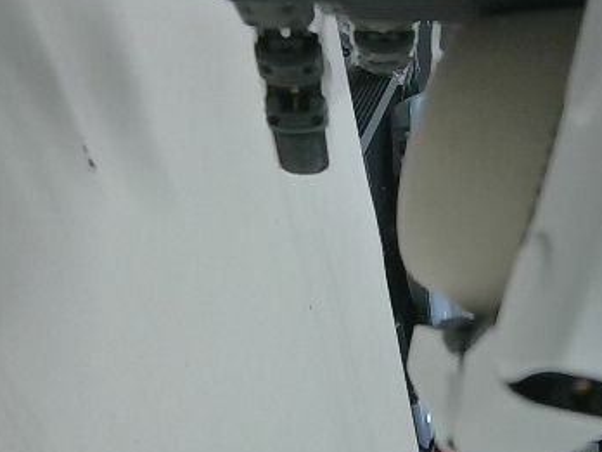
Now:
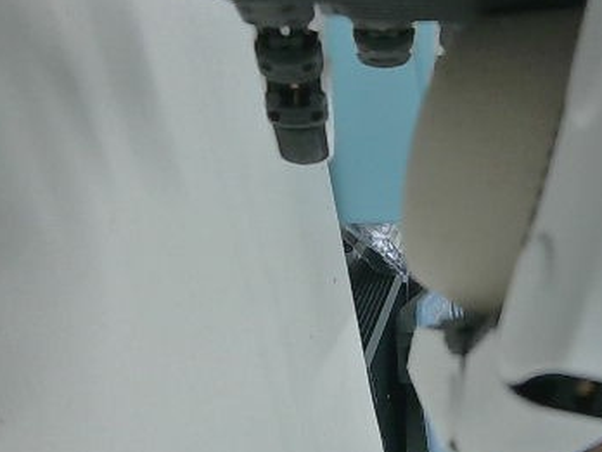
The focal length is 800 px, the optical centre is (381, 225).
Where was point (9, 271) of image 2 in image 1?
out of view
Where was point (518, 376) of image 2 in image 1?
on the gripper
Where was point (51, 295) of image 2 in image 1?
out of view
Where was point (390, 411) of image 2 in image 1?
[385, 199]
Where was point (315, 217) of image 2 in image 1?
out of view
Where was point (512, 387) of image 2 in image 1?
on the gripper
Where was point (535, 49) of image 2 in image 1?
on the gripper
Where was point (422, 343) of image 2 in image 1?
on the gripper
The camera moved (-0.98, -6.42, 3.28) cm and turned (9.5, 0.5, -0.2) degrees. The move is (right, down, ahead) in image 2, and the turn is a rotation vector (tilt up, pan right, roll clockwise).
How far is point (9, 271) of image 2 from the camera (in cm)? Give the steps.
In image 1: out of view, so can't triangulate
Depth: about 23.5 cm
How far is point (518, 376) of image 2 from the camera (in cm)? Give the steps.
In image 1: it moves with the camera, so can't triangulate
Depth: about 9.5 cm
